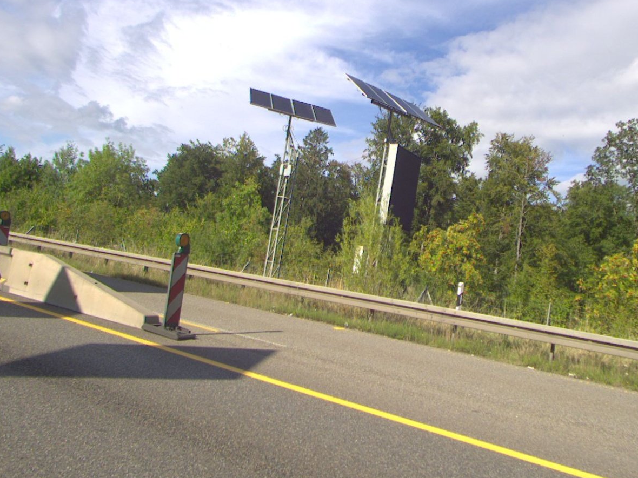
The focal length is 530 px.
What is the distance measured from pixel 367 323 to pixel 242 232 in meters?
20.4

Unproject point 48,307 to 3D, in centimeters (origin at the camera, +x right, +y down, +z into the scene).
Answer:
(-454, 112, 930)

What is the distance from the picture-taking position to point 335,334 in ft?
33.9

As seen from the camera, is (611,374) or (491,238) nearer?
(611,374)

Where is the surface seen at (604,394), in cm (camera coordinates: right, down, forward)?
(426, 223, 763)

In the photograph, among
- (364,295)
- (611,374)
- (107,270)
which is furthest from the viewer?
(107,270)

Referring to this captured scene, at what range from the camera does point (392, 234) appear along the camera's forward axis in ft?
42.5

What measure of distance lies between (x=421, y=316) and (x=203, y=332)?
15.3 ft

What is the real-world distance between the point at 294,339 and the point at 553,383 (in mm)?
4258

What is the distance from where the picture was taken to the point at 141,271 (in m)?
16.8

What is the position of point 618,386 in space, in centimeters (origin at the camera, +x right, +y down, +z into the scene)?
(499, 238, 851)

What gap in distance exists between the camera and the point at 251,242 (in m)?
29.5

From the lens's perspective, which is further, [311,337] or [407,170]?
[407,170]

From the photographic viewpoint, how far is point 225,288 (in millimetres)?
14449

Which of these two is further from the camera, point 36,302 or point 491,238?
point 491,238

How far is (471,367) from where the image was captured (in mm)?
8522

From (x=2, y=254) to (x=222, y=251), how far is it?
16.5 m

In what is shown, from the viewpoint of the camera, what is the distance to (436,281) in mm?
20883

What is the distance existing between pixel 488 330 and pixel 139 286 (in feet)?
29.8

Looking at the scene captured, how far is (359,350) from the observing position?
8.77m

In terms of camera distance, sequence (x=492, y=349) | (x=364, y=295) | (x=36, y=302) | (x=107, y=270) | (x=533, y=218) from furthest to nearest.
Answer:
1. (x=533, y=218)
2. (x=107, y=270)
3. (x=364, y=295)
4. (x=492, y=349)
5. (x=36, y=302)

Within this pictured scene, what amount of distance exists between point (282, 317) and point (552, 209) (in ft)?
163

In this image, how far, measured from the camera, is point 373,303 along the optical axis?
38.8 feet
